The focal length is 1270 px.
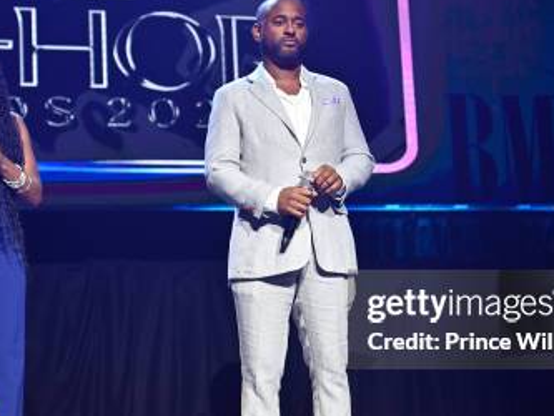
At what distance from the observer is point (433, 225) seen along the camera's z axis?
5680 millimetres

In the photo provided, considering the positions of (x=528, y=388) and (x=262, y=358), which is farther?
(x=528, y=388)

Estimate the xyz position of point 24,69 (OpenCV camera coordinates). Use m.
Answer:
(-1.04, -0.57, 5.17)

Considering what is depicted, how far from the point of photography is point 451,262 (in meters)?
5.69

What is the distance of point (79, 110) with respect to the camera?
5.21 metres

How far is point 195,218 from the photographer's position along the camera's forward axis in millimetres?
5456

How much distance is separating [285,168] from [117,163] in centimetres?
135

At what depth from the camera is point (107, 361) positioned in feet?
17.2

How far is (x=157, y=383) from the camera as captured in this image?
529cm

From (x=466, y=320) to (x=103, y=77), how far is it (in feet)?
6.34

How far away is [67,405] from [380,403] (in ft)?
4.52

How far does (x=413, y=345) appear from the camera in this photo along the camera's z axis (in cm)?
560

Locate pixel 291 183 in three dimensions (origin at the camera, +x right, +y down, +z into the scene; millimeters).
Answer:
(48, -77, 4040)

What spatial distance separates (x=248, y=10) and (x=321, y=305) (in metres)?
1.94

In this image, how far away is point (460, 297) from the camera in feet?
18.6

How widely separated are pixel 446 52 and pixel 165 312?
5.74 ft

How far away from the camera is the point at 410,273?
5.63 metres

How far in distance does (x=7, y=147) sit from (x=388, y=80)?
7.10 ft

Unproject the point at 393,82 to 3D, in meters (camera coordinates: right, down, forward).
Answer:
(0.52, -0.56, 5.65)
